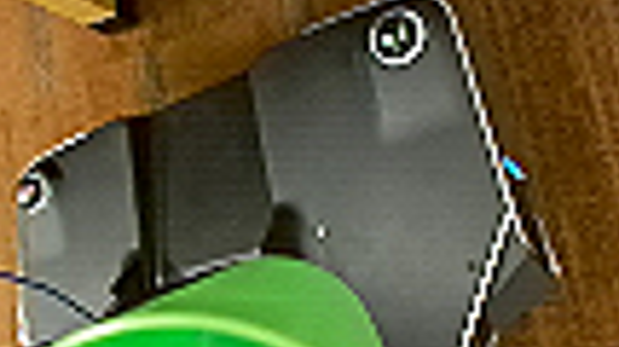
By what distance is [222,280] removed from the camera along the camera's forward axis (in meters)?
0.158

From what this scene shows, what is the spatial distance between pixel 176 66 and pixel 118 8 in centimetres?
15.9

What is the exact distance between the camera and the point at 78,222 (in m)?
0.689

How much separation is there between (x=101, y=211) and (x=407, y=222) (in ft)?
1.326

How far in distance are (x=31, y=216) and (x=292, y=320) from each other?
719 millimetres

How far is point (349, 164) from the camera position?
20.46 inches

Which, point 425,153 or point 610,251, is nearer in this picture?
point 425,153

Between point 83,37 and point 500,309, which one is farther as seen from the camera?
point 83,37

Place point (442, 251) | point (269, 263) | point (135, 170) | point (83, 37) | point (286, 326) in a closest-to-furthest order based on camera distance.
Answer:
point (286, 326) → point (269, 263) → point (442, 251) → point (135, 170) → point (83, 37)

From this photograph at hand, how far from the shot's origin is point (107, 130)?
690mm

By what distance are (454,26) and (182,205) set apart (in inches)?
14.80

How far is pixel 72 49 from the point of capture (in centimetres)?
111.0

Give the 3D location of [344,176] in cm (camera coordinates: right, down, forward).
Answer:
(3.5, 0.3, 52.1)

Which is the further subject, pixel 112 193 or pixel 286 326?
pixel 112 193

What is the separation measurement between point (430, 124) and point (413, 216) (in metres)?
0.088

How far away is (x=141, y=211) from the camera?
65.3 centimetres

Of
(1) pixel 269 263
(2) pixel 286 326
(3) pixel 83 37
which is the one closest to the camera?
(2) pixel 286 326

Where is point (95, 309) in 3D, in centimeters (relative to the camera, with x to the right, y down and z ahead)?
(-26.8, 17.1, 64.7)

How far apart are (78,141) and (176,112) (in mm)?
146

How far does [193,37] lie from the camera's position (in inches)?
38.42

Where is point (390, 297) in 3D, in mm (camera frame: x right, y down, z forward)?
(76, 118, 489)

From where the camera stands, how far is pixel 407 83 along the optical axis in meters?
0.502

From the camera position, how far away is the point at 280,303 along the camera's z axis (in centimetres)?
13.9
